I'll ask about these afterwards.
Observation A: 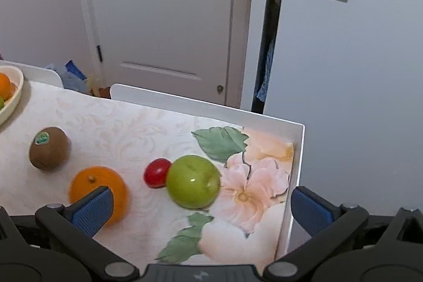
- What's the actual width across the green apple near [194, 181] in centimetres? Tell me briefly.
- Maybe 5.4 centimeters.
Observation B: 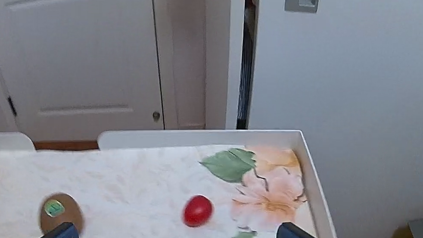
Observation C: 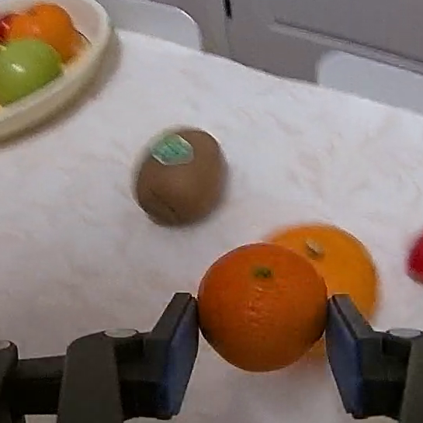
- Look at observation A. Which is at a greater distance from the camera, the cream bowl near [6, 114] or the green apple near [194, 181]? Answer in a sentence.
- The cream bowl is further away.
